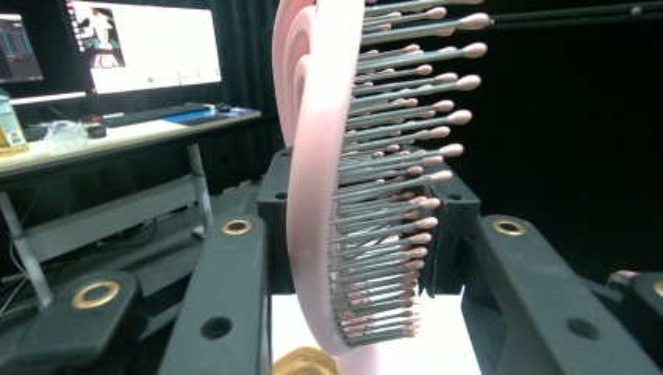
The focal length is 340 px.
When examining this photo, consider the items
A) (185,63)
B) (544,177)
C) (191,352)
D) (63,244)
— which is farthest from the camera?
(185,63)

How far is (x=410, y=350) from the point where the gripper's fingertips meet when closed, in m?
0.340

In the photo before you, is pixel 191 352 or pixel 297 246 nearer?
pixel 191 352

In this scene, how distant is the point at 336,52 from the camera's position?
0.065m

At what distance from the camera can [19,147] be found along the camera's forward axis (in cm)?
96.7

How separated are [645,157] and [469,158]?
441 millimetres

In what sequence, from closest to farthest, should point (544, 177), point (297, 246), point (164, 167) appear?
point (297, 246) < point (544, 177) < point (164, 167)

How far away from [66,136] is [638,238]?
1.697 m

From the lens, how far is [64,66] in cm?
127.0

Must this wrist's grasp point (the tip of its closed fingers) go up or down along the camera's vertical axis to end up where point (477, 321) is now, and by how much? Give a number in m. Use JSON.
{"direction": "down", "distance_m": 0.030}

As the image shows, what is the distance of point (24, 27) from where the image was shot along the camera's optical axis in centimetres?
116.5

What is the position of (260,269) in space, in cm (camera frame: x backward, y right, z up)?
(-6.4, -1.3, -1.5)

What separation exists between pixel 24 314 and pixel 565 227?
2.083m

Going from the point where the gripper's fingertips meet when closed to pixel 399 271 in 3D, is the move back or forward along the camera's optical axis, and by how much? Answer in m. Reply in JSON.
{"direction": "back", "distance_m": 0.018}

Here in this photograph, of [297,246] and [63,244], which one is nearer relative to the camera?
[297,246]

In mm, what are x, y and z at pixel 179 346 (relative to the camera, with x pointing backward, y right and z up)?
(-48, -22, -23)

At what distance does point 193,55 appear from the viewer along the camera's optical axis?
1618 mm

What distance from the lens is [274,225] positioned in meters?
0.084

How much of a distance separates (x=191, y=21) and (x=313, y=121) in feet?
5.931

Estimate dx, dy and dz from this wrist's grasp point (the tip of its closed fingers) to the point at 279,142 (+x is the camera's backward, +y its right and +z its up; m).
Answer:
(-2.353, -0.391, 0.327)

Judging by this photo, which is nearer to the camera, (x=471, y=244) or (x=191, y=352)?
(x=191, y=352)

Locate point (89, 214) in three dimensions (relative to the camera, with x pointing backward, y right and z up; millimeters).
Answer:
(-1456, -1045, -117)

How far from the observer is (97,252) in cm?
181.9

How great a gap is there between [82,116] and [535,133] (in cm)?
168.7

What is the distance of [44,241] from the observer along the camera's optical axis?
1340 millimetres

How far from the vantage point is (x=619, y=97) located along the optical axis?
0.874 m

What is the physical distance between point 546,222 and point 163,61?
1.662 metres
